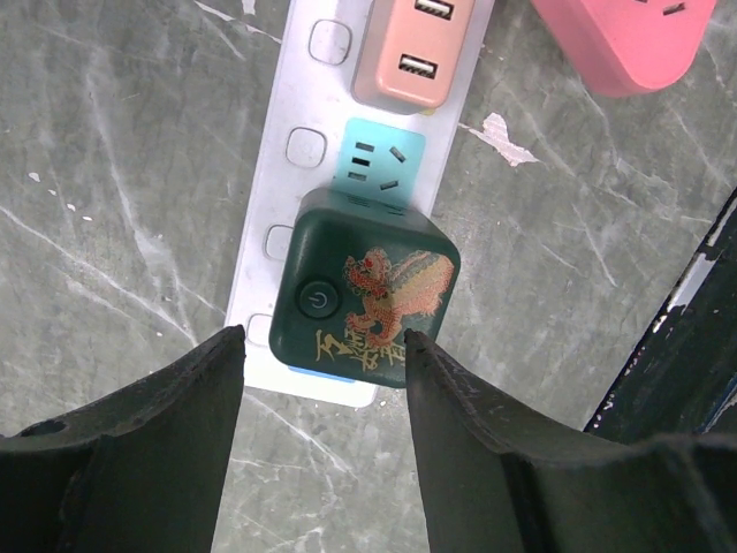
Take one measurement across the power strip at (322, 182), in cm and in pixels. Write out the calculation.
Actual span ≈ 7.7 cm
Edge pixels: (256, 168), (431, 206)
Apparent span = √((431 − 256)² + (206 − 168)²) = 179 px
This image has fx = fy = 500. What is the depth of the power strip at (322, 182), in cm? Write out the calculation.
Distance from the camera = focal length × actual span ÷ apparent span = 500 × 7.7 ÷ 179 = 21.5 cm
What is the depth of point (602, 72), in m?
0.187
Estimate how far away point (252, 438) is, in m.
0.280
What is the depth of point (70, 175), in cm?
23.5
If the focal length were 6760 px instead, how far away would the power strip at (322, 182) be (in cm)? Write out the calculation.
Distance from the camera = focal length × actual span ÷ apparent span = 6760 × 7.7 ÷ 179 = 290.8 cm
